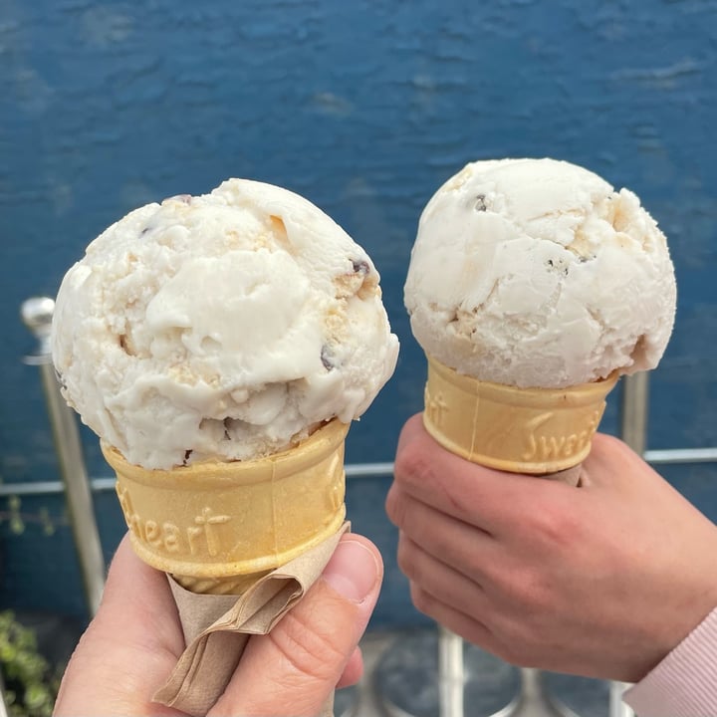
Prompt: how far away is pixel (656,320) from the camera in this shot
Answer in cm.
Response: Roughly 26.0 centimetres.

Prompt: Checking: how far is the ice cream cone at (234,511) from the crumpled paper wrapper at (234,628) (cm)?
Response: Roughly 2.4 centimetres in a straight line.

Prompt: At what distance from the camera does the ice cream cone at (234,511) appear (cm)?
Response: Approximately 21.3 centimetres.

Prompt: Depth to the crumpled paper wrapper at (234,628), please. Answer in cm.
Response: The crumpled paper wrapper at (234,628) sits about 20.8 centimetres away.

